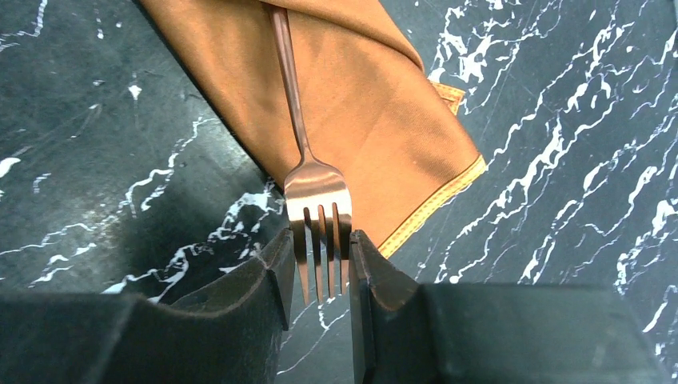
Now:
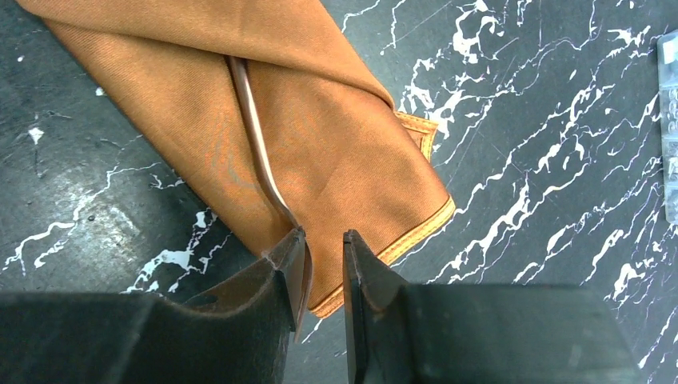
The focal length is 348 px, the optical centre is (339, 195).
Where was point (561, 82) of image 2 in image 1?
[582, 22]
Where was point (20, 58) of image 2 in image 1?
[119, 24]
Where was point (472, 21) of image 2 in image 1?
out of view
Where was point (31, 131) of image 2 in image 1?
[131, 88]
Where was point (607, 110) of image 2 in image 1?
[628, 48]
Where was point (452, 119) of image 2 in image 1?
[484, 63]
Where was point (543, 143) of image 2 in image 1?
[570, 83]
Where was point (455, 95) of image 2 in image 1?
[485, 40]
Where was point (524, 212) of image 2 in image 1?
[558, 151]
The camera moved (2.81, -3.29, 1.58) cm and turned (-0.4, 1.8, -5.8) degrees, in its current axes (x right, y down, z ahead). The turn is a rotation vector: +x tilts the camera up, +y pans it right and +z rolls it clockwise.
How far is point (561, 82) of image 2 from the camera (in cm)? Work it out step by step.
Match in image 1: (582, 22)
Lens distortion: small
With the camera's turn undone = (582, 22) rotated by (0.4, -1.8, 5.8) degrees = (583, 47)
Shift in y = 47 − 82 = -35 px
Pixels from centre = 47 − 195 = -148 px
Depth = (focal length × move down − pixels from centre × move ahead) / shift = (348 × (-3.29) − (-148) × 1.58) / (-35) = (-1144.92 − (-233.84)) / (-35) = -911.08 / (-35) = 26.0 cm
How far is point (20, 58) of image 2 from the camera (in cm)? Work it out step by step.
Match in image 1: (119, 24)
Lens distortion: small
With the camera's turn undone = (119, 24) rotated by (0.4, -1.8, 5.8) degrees = (122, -5)
Shift in x = 122 − 20 = 102 px
Pixels from centre = 122 − 339 = -217 px
Depth = (focal length × move right − pixels from centre × move ahead) / shift = (348 × 2.81 − (-217) × 1.58) / 102 = (977.88 − (-342.86)) / 102 = 1320.74 / 102 = 12.9 cm
